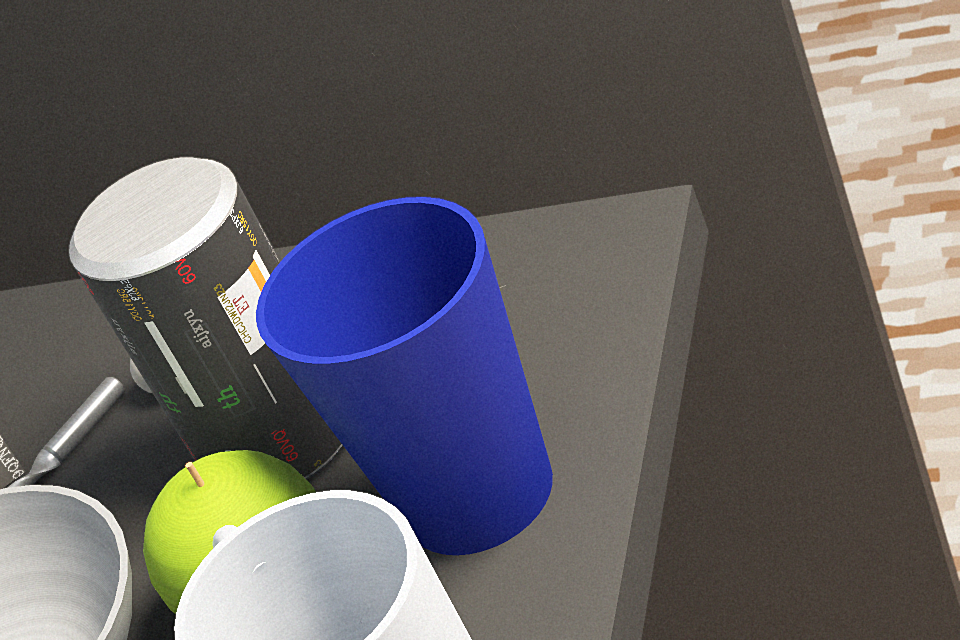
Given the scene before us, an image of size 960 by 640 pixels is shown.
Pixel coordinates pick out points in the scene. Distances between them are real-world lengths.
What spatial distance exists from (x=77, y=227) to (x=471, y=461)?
0.172 m

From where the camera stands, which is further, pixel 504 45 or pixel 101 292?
pixel 504 45

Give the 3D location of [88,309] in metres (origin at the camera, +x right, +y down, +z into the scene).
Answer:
(-0.180, -0.005, 0.897)

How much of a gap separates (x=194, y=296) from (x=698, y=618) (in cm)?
71.3

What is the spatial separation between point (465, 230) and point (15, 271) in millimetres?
626

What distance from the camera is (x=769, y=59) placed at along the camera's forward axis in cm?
100.3

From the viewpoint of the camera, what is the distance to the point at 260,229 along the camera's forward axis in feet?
2.350

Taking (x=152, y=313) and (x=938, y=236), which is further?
(x=938, y=236)

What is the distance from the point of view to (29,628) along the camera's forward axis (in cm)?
73.8

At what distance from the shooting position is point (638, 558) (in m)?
0.683

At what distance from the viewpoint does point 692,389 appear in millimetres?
1176

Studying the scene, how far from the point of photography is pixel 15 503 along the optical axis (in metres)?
0.737

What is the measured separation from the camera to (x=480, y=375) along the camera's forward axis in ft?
2.115

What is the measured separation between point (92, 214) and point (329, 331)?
3.99 inches

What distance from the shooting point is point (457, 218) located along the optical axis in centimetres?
66.2

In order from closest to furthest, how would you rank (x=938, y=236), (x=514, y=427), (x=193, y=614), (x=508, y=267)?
(x=193, y=614) → (x=514, y=427) → (x=508, y=267) → (x=938, y=236)

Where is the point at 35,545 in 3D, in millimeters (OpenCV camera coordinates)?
(-168, 85, 740)

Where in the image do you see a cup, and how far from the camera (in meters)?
[420, 387], 0.632 meters
